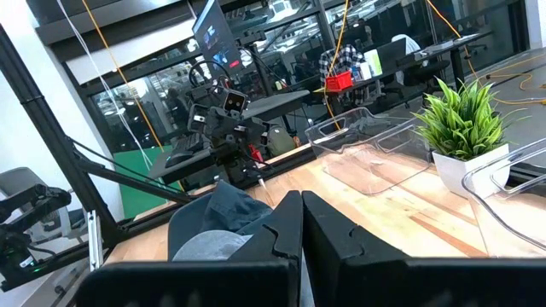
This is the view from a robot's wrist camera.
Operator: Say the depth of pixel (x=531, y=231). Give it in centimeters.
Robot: 30.3 centimeters
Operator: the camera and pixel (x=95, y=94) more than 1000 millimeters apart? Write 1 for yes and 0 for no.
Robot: 1
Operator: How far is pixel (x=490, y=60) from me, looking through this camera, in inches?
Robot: 151.7 inches
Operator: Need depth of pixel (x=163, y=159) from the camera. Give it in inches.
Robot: 51.1 inches
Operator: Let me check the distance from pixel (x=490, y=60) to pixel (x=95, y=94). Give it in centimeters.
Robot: 519.4 centimeters
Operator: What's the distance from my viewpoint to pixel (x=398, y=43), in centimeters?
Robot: 239.4 centimeters
